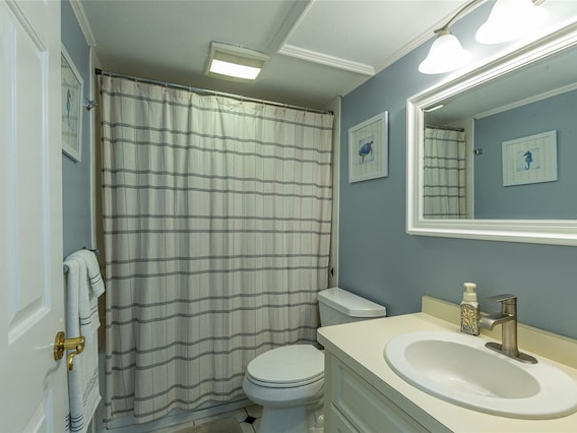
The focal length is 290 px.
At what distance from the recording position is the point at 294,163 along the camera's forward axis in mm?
2002

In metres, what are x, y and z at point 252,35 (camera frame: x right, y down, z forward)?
(-0.17, -0.86, 1.36)

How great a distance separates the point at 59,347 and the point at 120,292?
957 millimetres

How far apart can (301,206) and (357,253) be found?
50 cm

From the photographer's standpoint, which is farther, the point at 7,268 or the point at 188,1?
the point at 188,1

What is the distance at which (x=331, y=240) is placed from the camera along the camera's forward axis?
2122 mm

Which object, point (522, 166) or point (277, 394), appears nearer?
point (522, 166)

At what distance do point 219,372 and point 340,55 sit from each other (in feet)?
6.53

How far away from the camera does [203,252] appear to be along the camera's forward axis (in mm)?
1753

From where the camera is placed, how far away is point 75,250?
119 cm

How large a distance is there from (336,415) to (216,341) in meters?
1.02

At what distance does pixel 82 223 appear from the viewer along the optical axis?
4.35ft

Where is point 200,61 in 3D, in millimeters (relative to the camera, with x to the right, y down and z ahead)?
(-495, -872, 1609)

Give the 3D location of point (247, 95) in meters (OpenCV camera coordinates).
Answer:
(-0.29, -0.86, 2.02)

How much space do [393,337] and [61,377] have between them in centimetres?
103

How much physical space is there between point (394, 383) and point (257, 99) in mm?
1862

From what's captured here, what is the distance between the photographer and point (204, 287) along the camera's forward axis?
176 centimetres

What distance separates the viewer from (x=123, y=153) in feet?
5.18

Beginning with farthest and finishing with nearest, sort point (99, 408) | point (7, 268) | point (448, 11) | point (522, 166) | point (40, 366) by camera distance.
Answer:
point (99, 408) → point (448, 11) → point (522, 166) → point (40, 366) → point (7, 268)

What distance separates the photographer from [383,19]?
49.1 inches

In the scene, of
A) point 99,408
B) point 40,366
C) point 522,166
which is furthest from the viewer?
point 99,408

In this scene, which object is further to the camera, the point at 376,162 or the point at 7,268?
the point at 376,162

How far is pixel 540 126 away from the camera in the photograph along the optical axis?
3.14 feet
